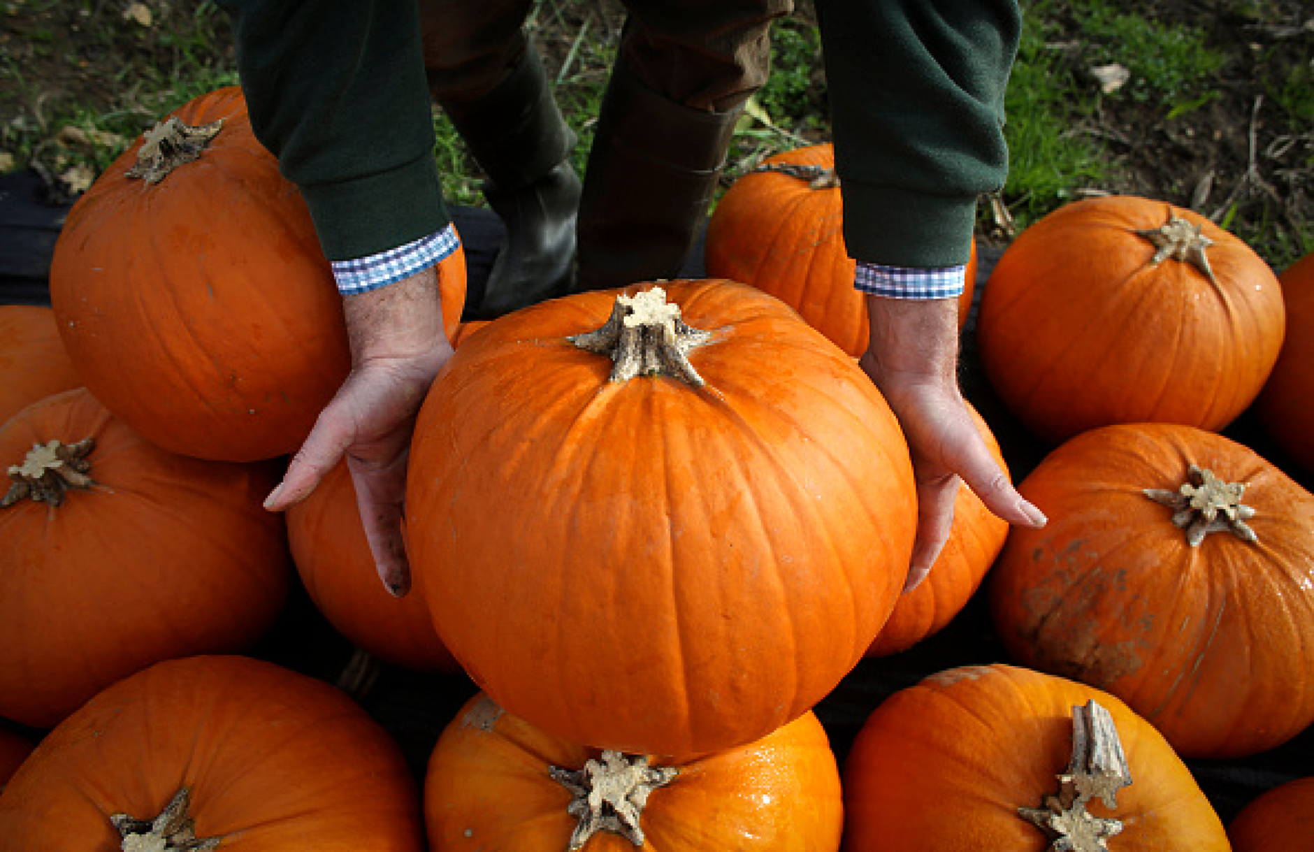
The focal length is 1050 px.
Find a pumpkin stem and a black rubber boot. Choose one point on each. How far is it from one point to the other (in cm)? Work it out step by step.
Pumpkin stem: pixel (646, 338), depth ≈ 63.0 cm
Black rubber boot: pixel (522, 188), depth ≈ 132.9 cm
Gap in the image plane ≈ 29.8 cm
Depth gap = 132.9 − 63.0 = 69.9 cm
Distance = √(gap in the image plane² + depth gap²) = √(29.8² + 69.9²) = 76.0 cm
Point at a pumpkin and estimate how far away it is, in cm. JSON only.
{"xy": [658, 513], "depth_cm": 59.2}
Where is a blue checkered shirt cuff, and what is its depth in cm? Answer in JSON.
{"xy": [393, 263], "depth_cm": 74.8}
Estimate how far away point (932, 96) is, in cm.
69.5
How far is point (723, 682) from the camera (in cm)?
61.4
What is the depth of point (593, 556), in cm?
59.3
